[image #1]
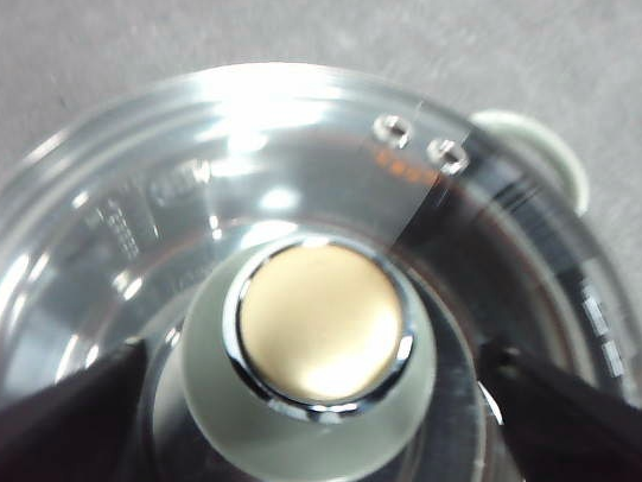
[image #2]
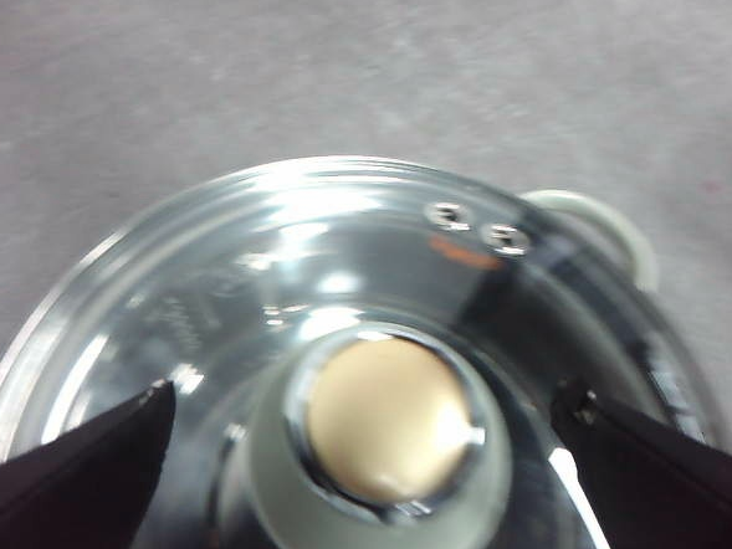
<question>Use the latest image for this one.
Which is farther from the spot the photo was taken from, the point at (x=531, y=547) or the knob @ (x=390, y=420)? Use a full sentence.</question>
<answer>Of the point at (x=531, y=547) and the knob @ (x=390, y=420), the more distant from the viewpoint is the point at (x=531, y=547).</answer>
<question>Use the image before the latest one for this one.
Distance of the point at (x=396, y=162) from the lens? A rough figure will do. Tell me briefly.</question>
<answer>The camera depth at the point at (x=396, y=162) is 23cm.</answer>
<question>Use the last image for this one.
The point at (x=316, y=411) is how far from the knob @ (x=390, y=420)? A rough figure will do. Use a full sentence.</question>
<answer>A straight line from the knob @ (x=390, y=420) to the point at (x=316, y=411) would be 2cm long.</answer>
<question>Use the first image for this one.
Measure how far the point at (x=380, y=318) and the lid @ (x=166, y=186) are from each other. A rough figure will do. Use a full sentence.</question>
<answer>As the crow flies, the point at (x=380, y=318) to the lid @ (x=166, y=186) is 12cm.</answer>
